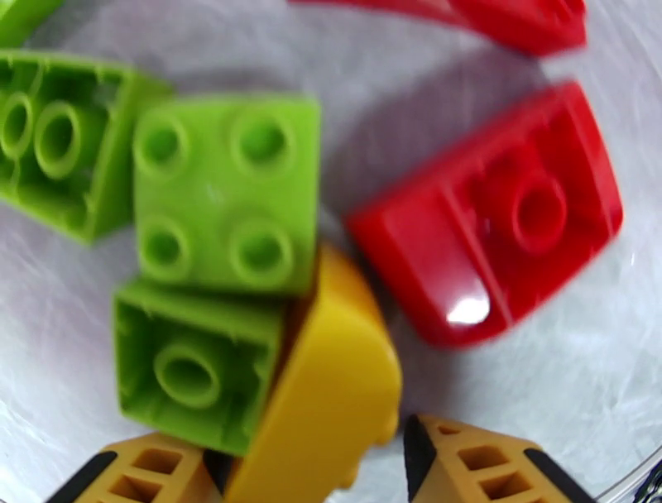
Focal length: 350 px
I want the one farther from the camera, the spot at (x=595, y=397) or the spot at (x=495, y=61).
1: the spot at (x=495, y=61)
2: the spot at (x=595, y=397)
-> 2
I want the one farther from the camera, the spot at (x=130, y=444) or the spot at (x=85, y=396).
1: the spot at (x=130, y=444)
2: the spot at (x=85, y=396)
-> 2
I want the one farther from the camera, the spot at (x=586, y=281) or the spot at (x=187, y=247).
1: the spot at (x=586, y=281)
2: the spot at (x=187, y=247)
-> 1
What's the depth to the spot at (x=129, y=362)?
1: 0.11 meters
2: 0.03 meters
3: 0.02 meters
4: 0.06 meters
-> 4
